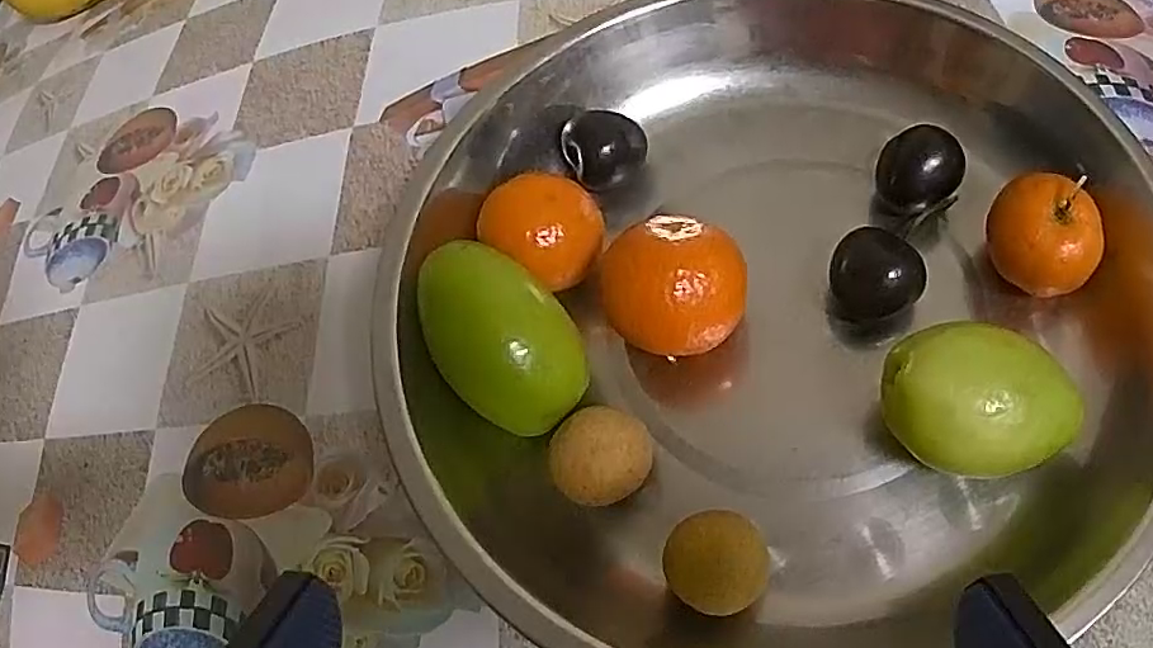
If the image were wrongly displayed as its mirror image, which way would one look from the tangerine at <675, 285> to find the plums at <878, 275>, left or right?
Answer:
Left.
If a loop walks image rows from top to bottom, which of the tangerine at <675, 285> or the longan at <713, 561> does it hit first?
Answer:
The tangerine.
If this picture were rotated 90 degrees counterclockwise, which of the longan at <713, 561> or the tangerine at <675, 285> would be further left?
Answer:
The tangerine.
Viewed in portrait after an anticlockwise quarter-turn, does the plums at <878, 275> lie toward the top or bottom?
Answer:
Top.
